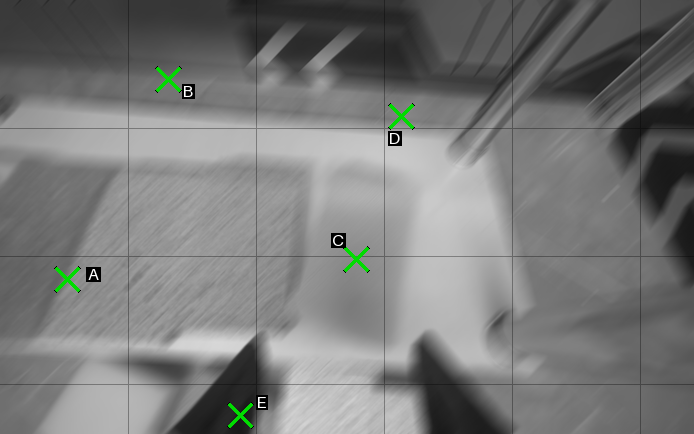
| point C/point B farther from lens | Point B. |
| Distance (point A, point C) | 19.4 cm. |
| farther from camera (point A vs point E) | Point A. |
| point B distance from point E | 42.6 cm. |
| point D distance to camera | 34.7 cm. |
